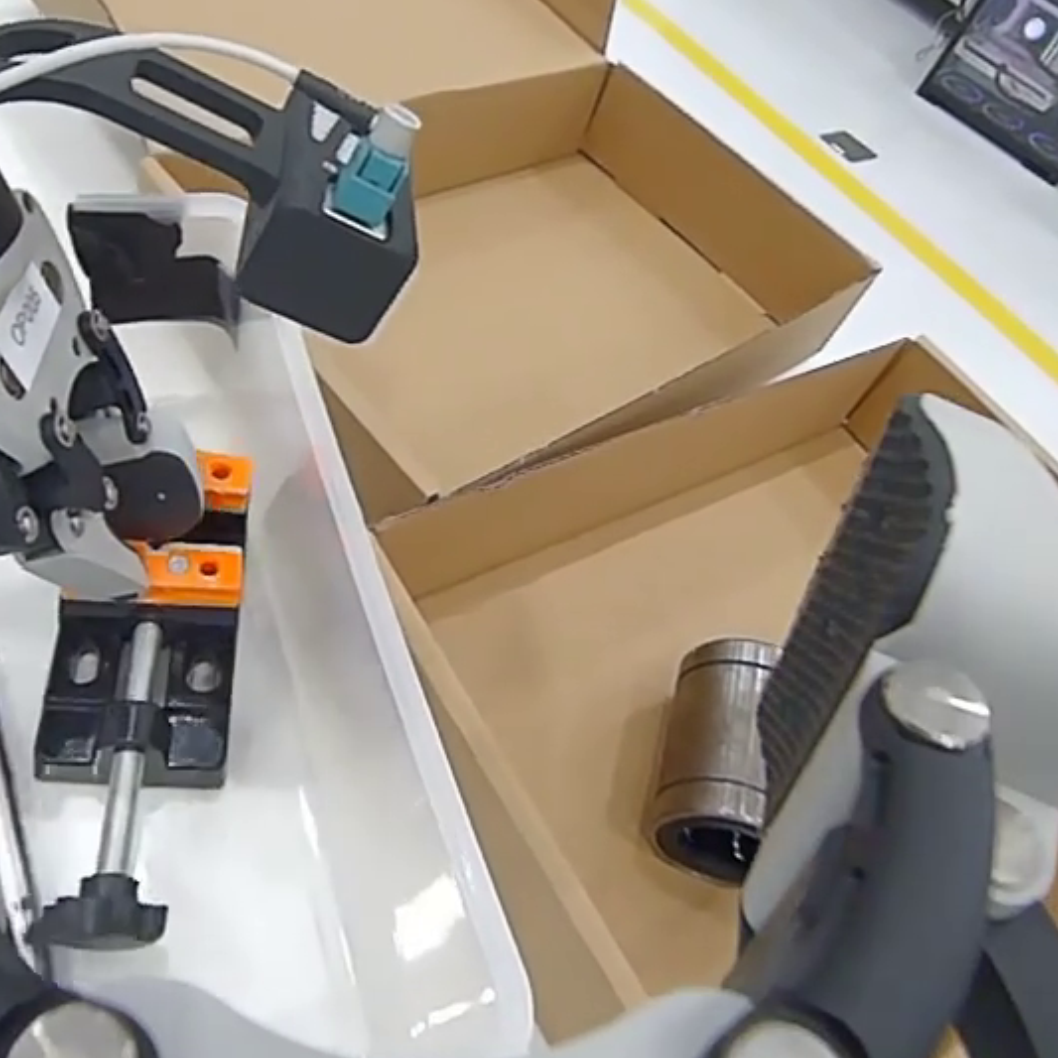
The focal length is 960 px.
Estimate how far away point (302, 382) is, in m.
0.31
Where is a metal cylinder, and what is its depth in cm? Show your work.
Pixel: (711, 757)
Edge pixels: (690, 871), (745, 637)
Size in the image = √((745 − 690)² + (871 − 637)²) = 240 px
Physical size ≈ 8.3 cm
Depth = focal length × physical size ÷ size in the image = 960 × 8.3 ÷ 240 = 33.2 cm
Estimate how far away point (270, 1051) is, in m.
0.06
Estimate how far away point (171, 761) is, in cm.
30.2
